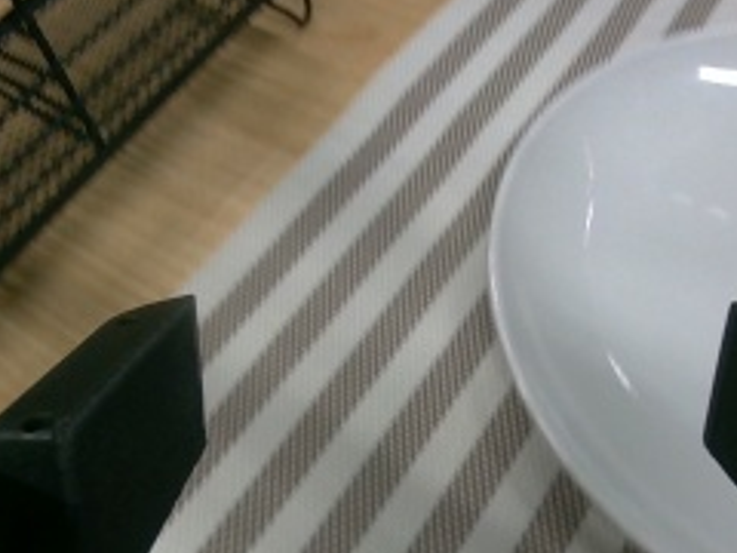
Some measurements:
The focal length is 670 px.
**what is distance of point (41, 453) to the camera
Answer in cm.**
It's about 6.3 cm away.

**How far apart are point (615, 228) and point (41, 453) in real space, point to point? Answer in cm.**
The distance is about 18.5 cm.

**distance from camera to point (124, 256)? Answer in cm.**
22.6 cm or so.

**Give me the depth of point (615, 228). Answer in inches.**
I'd estimate 8.2 in.

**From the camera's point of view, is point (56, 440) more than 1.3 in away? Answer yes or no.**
yes

